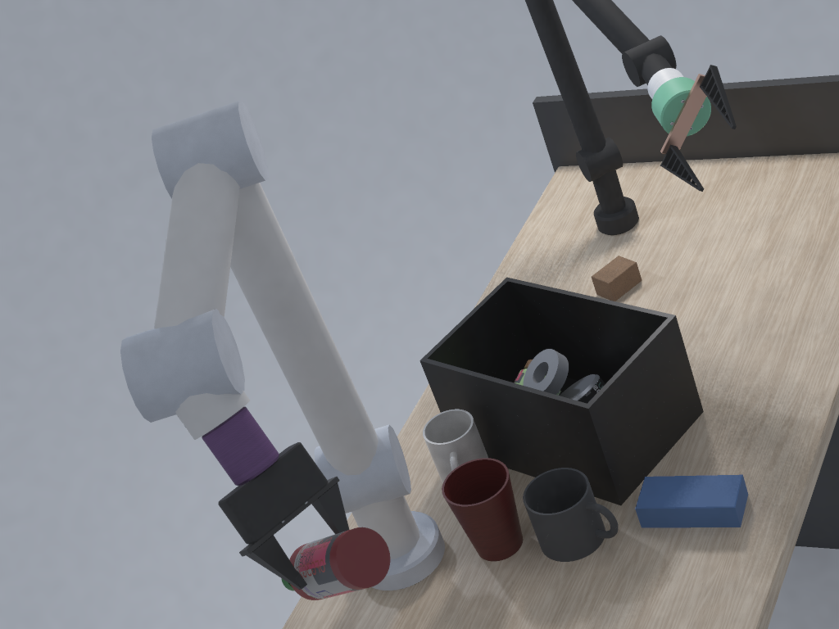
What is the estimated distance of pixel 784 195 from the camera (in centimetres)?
265.8

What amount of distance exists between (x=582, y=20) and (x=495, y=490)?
3.621m

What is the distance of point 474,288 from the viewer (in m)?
4.459

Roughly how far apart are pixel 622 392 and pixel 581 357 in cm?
25.0

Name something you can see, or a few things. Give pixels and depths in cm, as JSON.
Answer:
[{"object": "block", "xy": [692, 501], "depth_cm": 210.1}, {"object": "bottle", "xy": [341, 563], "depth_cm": 167.0}]

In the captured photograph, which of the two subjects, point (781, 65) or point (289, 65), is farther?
point (289, 65)

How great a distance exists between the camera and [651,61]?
2.290 metres

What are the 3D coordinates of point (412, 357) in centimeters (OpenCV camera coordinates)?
(-1.8, 11.1, 429.1)

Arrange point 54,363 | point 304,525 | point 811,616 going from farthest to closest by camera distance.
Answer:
point 54,363, point 304,525, point 811,616

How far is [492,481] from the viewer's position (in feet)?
7.186

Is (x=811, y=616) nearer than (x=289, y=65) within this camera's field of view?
Yes

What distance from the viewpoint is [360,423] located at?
2.075 m

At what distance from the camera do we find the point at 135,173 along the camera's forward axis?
5717 millimetres

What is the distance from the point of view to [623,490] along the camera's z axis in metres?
2.189

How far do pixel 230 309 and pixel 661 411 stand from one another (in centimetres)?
270.2

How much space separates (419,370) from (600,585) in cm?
216.8

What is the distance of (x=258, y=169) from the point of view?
1798 millimetres

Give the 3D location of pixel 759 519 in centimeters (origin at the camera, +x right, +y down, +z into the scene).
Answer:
(42.8, 25.9, 209.0)
